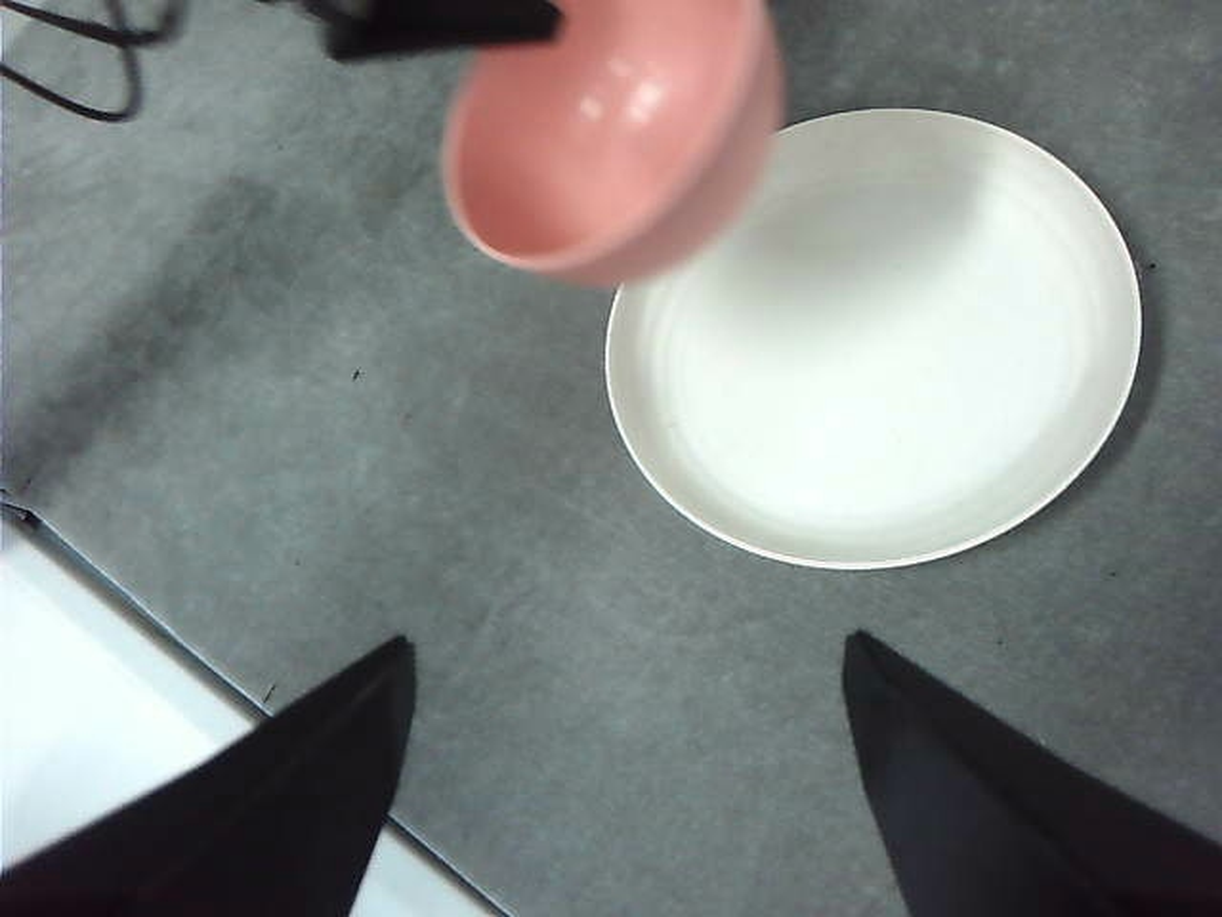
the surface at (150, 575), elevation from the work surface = 0 inches
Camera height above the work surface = 13 inches
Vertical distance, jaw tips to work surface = 8 inches
